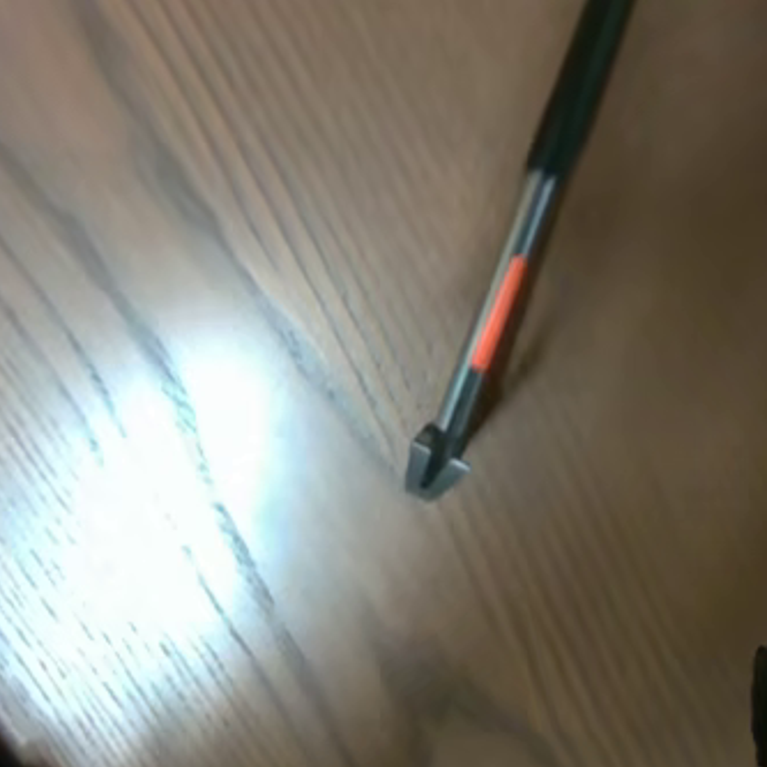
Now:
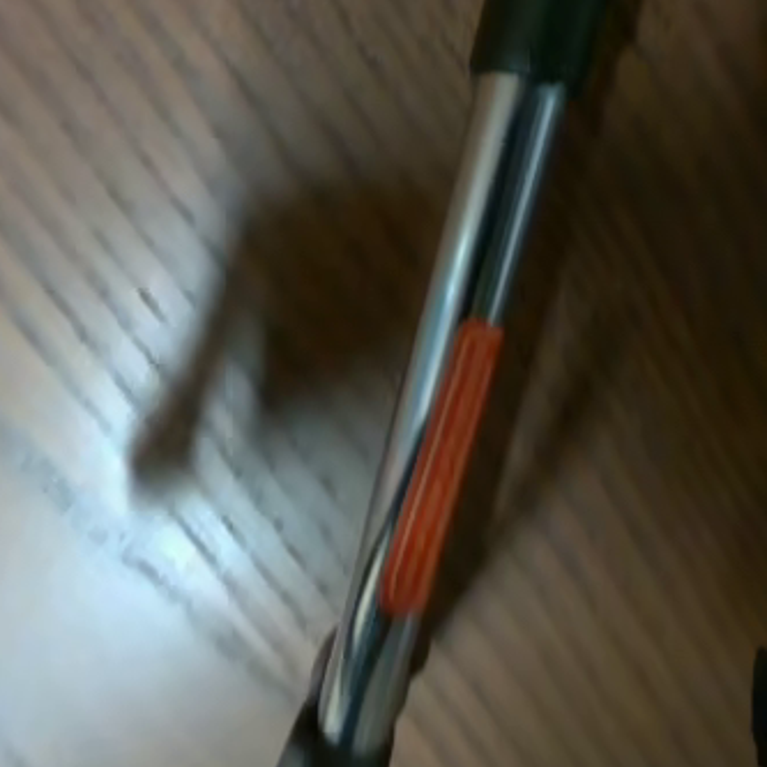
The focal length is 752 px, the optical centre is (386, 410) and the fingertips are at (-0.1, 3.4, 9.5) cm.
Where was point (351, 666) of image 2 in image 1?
[453, 398]
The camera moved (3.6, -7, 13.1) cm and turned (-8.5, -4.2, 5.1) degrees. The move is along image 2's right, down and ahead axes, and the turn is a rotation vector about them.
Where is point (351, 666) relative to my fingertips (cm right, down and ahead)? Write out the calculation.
Same point in image 1: (453, 398)
Lens distortion: small
With the camera's turn undone = (453, 398) rotated by (8.5, 4.2, -5.1) degrees = (504, 276)
Parallax in y = 276 − 666 = -390 px
Pixels from centre = 276 − 410 = -134 px
Depth = (focal length × move down − pixels from centre × move ahead) / parallax = (752 × (-7) − (-134) × 13.1) / (-390) = (-5264 − (-1755.4)) / (-390) = -3508.6 / (-390) = 9.0 cm
Right of the camera = (x − centre x) × depth / focal length = (351 − 386) × 9.0 / 752 = -0.4 cm
Down from the camera = (y − centre y) × depth / focal length = (666 − 410) × 9.0 / 752 = 3.1 cm
Offset = (right, down, depth) − fingertips = (-0.4, 3.1, 9.0) − (-0.1, 3.4, 9.5) = (-0.3, -0.3, -0.5) cm
Between the fingers? yes
